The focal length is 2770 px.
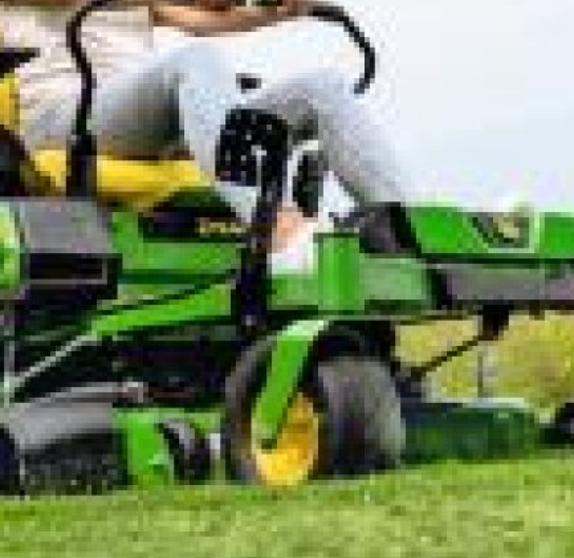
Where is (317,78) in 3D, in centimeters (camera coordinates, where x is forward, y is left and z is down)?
(776, -9, -56)

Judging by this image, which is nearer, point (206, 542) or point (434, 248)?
point (206, 542)

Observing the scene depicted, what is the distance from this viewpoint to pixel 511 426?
8.45 meters

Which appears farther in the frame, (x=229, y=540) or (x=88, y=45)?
(x=88, y=45)

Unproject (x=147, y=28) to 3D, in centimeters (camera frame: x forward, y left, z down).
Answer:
(861, 43, -78)

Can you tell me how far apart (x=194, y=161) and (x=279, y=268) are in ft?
1.71

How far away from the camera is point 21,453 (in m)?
7.63

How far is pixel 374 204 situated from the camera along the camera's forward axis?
7617 millimetres

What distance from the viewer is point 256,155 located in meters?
7.90

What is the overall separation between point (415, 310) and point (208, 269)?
807 millimetres

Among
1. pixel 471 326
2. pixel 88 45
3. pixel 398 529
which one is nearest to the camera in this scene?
pixel 398 529

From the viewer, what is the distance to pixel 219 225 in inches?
327

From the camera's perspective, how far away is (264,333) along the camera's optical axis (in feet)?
25.5

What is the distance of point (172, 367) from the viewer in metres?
8.44

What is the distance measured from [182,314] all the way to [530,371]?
11.3m

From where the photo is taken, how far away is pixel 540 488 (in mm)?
5908

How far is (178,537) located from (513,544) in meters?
1.03

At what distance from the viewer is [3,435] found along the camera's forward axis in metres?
7.74

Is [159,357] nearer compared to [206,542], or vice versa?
[206,542]

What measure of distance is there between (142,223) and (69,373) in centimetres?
53

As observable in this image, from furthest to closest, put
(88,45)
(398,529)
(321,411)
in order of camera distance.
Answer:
(88,45), (321,411), (398,529)

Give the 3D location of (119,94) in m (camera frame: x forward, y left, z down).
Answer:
(8.02, 0.48, -0.53)

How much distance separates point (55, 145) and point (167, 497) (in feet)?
6.35
